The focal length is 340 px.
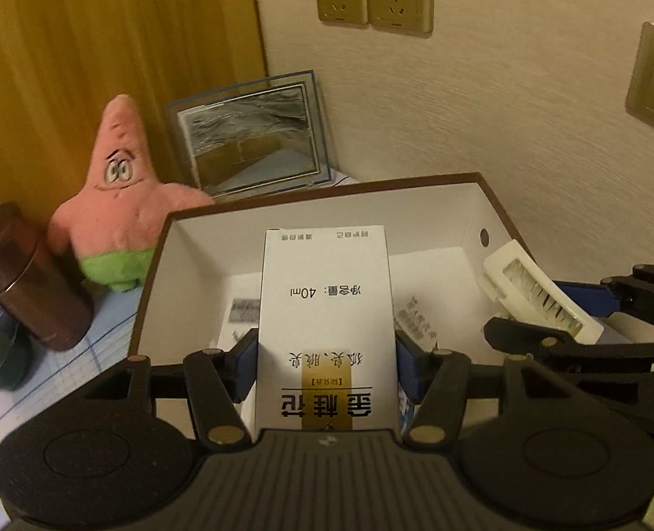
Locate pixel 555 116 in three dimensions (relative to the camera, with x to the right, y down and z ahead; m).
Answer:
(0.221, -0.141, 0.255)

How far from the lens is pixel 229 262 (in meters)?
0.405

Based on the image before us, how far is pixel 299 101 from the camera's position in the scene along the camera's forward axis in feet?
1.480

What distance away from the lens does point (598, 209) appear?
270mm

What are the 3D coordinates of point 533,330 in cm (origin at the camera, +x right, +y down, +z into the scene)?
(9.6, 3.1, 13.7)

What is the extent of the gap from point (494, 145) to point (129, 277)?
46.9 centimetres

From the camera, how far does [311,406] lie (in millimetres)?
123

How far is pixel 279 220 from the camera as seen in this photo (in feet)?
1.186

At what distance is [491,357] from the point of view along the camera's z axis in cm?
32.4

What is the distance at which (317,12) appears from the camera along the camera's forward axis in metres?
0.365

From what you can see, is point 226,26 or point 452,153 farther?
point 226,26

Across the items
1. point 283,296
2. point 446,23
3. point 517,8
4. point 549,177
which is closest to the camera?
point 283,296

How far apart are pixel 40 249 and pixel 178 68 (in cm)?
31.3

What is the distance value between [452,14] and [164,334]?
0.424 m

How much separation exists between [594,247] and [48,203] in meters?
0.685

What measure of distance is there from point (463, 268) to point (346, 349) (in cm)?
31.6

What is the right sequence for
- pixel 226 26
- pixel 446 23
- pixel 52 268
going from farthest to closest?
pixel 226 26
pixel 52 268
pixel 446 23

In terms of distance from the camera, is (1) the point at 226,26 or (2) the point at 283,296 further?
(1) the point at 226,26

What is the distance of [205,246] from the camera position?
381mm

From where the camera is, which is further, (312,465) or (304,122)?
(304,122)

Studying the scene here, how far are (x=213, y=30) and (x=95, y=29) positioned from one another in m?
0.185

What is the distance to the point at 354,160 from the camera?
1.700 feet

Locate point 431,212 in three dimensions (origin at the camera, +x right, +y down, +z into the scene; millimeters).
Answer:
(117, -60, 370)
